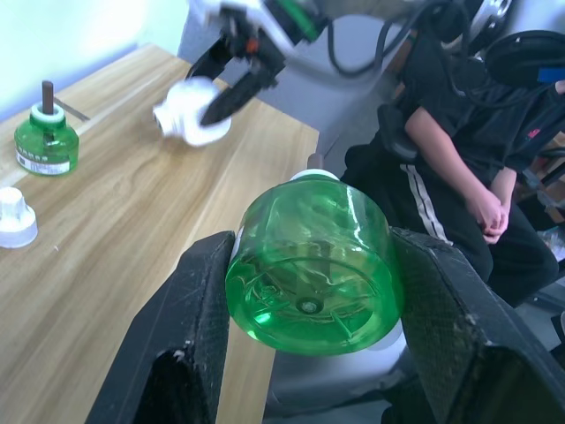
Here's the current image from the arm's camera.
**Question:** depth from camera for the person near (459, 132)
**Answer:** 94.4 centimeters or so.

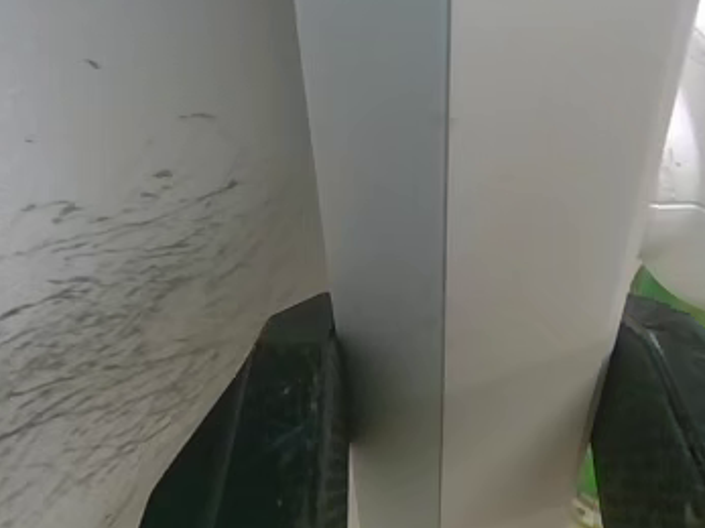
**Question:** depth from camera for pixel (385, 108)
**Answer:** 6.4 centimeters or so.

